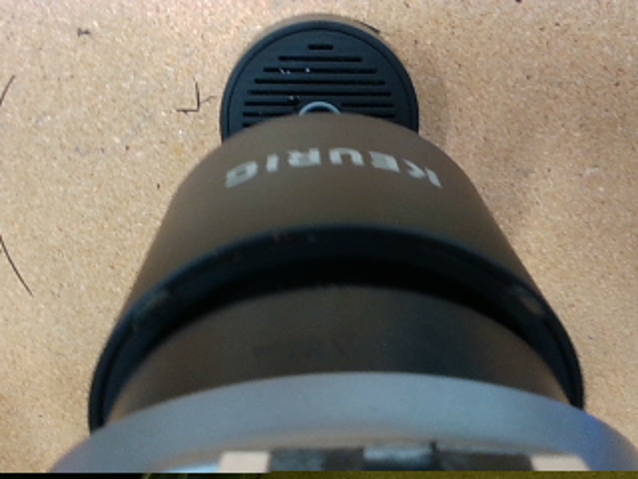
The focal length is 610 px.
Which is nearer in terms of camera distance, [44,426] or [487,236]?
[487,236]

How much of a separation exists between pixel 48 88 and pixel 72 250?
0.375 feet

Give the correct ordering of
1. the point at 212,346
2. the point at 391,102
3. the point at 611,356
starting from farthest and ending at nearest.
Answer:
the point at 611,356
the point at 391,102
the point at 212,346

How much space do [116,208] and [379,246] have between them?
0.333 m

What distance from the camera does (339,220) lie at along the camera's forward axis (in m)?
0.124

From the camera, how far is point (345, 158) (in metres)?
0.156

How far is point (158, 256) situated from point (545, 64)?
1.035 ft

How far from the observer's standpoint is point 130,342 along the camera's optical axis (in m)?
0.134

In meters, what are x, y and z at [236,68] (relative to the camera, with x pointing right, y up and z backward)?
(-0.053, 0.097, -0.348)

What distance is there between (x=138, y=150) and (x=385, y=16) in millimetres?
178

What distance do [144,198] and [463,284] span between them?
326 millimetres

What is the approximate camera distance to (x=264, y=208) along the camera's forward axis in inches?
5.30

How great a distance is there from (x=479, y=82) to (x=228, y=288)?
11.84 inches

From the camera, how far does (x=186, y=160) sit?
40.4 cm

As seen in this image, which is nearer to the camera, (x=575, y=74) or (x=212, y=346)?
(x=212, y=346)

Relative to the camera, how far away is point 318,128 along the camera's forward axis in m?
0.174

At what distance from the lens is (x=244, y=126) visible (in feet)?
1.203

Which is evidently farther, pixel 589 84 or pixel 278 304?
pixel 589 84

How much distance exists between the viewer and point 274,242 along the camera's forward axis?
0.124m

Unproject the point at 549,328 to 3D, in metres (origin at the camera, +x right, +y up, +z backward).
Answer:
(0.049, -0.020, -0.136)

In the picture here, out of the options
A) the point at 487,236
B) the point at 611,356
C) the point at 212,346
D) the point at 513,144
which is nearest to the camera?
the point at 212,346

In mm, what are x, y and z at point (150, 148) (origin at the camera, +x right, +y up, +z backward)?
(-116, 59, -400)

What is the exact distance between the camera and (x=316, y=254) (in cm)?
12.7
